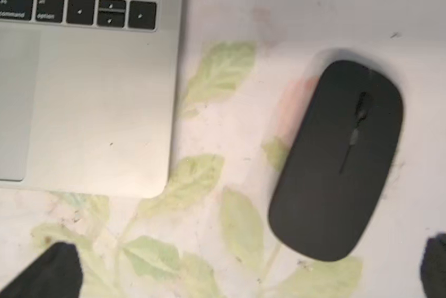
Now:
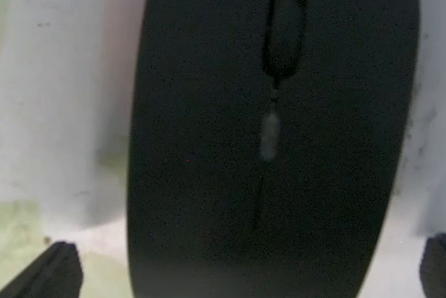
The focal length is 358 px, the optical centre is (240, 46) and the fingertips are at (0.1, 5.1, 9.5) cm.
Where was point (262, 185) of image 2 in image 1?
[348, 153]
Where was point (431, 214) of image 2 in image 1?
[397, 213]
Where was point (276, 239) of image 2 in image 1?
[346, 180]
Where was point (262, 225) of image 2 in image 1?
[343, 172]
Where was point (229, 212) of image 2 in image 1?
[329, 165]
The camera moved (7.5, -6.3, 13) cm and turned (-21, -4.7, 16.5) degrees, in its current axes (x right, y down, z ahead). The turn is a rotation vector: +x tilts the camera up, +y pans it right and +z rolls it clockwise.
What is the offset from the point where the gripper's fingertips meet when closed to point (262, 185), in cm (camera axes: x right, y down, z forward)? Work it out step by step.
Same point in image 1: (348, 153)
Lens distortion: small
Corrected for the turn = (348, 153) rotated by (21, 4.7, -16.5) degrees = (385, -18)
Parallax in y = -18 − 185 = -203 px
Pixels from centre = -18 − 46 = -64 px
Depth = (focal length × move down − pixels from centre × move ahead) ÷ parallax = (358 × (-6.3) − (-64) × 13) ÷ (-203) = (-2255.4 − (-832)) ÷ (-203) = -1423.4 ÷ (-203) = 7.0 cm
Right of the camera ≈ 0.4 cm
Down from the camera ≈ 2.5 cm
Offset = (right, down, depth) − fingertips = (0.4, 2.5, 7.0) − (0.1, 5.1, 9.5) = (0.3, -2.6, -2.5) cm
Is that point where the fingertips would close? no
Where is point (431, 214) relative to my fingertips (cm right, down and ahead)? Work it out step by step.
Same point in image 1: (397, 213)
Lens distortion: small
Corrected for the turn = (397, 213) rotated by (21, 4.7, -16.5) degrees = (442, 24)
Parallax in y = 24 − 214 = -190 px
Pixels from centre = 24 − 46 = -22 px
Depth = (focal length × move down − pixels from centre × move ahead) ÷ parallax = (358 × (-6.3) − (-22) × 13) ÷ (-190) = (-2255.4 − (-286)) ÷ (-190) = -1969.4 ÷ (-190) = 10.4 cm
Right of the camera ≈ 5.5 cm
Down from the camera ≈ 4.5 cm
Offset = (right, down, depth) − fingertips = (5.5, 4.5, 10.4) − (0.1, 5.1, 9.5) = (5.4, -0.6, 0.9) cm
Is that point where the fingertips would close? no
